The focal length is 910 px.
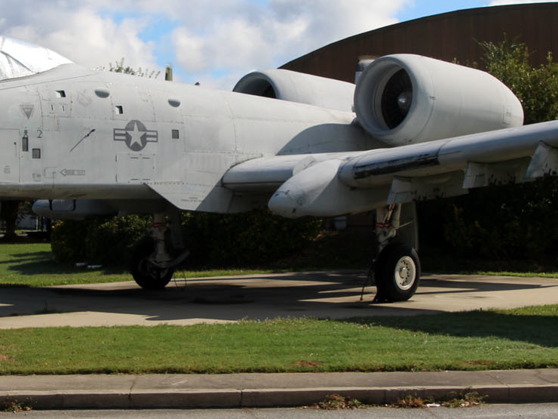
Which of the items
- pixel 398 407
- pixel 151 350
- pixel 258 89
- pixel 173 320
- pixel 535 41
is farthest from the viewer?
pixel 535 41

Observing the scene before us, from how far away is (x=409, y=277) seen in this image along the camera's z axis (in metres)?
14.8

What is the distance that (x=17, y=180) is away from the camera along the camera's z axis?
42.8ft

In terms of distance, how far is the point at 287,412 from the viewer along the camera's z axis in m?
7.37

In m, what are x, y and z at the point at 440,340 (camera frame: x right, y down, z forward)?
(1.80, 1.46, 10.11)

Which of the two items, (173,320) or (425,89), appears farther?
(425,89)

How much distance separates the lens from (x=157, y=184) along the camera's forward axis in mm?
14512

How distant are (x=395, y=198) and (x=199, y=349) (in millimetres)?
5574

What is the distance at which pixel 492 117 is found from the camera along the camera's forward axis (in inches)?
656

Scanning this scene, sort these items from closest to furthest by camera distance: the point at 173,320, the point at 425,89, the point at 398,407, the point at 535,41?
the point at 398,407 < the point at 173,320 < the point at 425,89 < the point at 535,41

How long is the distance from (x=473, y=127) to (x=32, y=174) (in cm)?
790

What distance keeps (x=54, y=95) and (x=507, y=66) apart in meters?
13.4

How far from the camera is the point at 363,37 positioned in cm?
3101

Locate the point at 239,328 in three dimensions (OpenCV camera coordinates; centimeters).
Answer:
(-49, 146, 1126)

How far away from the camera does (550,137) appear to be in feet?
40.1

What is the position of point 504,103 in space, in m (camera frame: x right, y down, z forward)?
(4.24, -2.00, 16.89)

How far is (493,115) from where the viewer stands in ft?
54.7

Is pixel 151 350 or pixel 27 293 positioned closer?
pixel 151 350

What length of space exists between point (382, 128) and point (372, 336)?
7.24 metres

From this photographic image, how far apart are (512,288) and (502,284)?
0.72 meters

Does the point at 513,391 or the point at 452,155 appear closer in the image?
the point at 513,391

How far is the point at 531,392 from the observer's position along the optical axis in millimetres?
7726

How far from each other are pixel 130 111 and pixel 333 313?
14.8 feet
